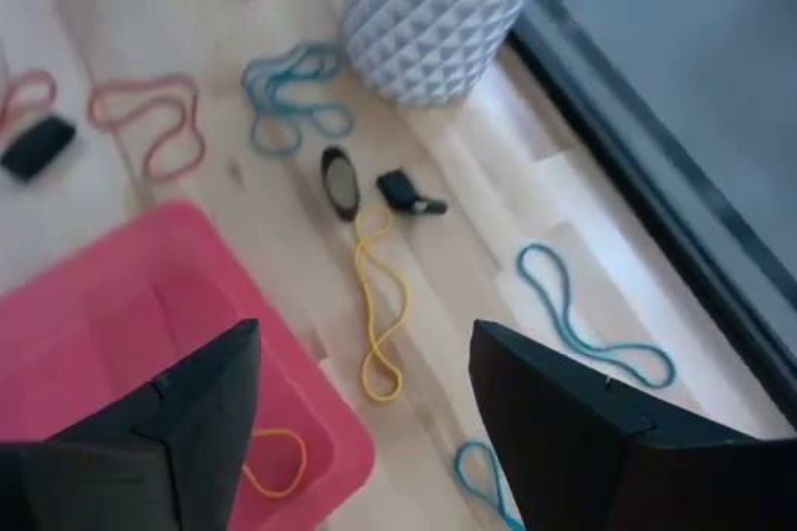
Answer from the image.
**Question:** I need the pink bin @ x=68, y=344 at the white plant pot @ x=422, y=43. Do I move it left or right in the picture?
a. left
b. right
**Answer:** b

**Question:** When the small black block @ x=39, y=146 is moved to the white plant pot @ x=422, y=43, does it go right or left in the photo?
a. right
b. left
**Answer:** a

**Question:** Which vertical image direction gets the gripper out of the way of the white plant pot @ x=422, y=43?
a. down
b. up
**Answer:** a

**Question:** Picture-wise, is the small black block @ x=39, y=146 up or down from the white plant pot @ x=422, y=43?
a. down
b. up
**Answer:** a

